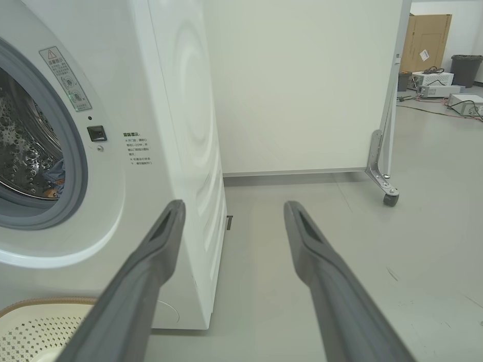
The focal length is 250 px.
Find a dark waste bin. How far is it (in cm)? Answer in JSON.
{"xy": [466, 69], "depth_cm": 217.2}
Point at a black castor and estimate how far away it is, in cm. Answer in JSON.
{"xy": [390, 197], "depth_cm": 87.1}
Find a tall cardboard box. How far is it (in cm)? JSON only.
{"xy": [426, 40], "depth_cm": 222.5}
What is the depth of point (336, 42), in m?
0.77
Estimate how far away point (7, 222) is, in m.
0.43
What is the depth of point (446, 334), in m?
0.50
